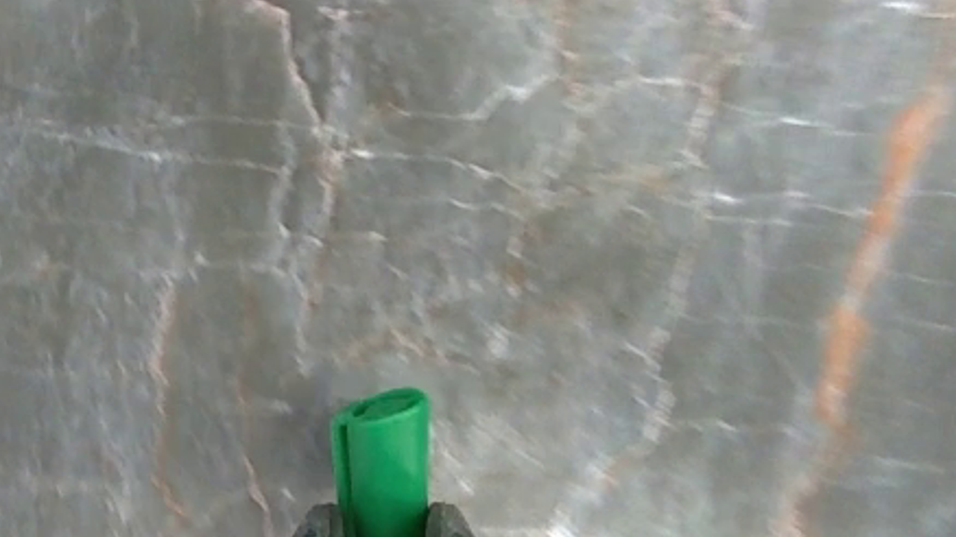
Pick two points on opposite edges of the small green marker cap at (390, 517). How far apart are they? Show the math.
Physical size ≈ 1.2 cm
Endpoints: (343, 517), (424, 517)
Size in the image = 424 - 343 = 81 px
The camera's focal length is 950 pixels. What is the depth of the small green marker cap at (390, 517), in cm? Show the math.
Distance = focal length * physical size / size in the image = 950 * 1.2 / 81 = 14.1 cm
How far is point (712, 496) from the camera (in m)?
0.17
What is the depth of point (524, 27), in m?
0.13
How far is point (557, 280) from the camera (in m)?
0.14
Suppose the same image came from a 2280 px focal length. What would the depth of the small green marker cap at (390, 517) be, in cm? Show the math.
Distance = focal length * physical size / size in the image = 2280 * 1.2 / 81 = 33.8 cm
